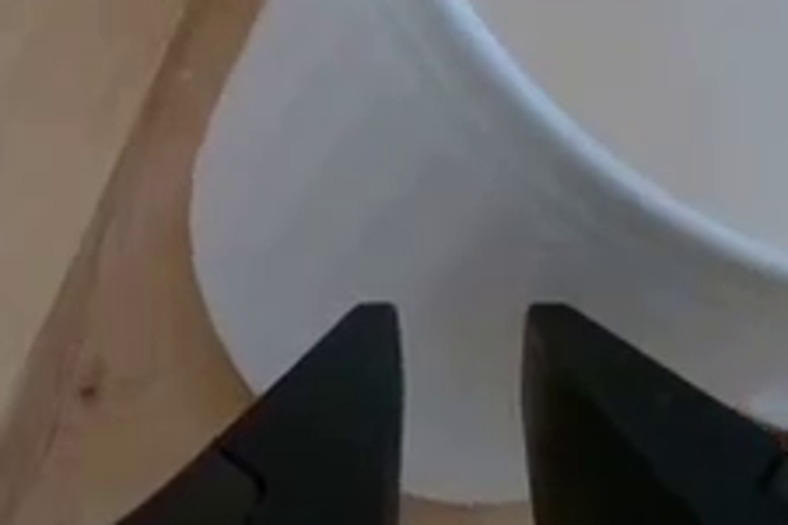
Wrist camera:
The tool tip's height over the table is 6.6 cm.
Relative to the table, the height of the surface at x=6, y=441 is 0.0 cm.
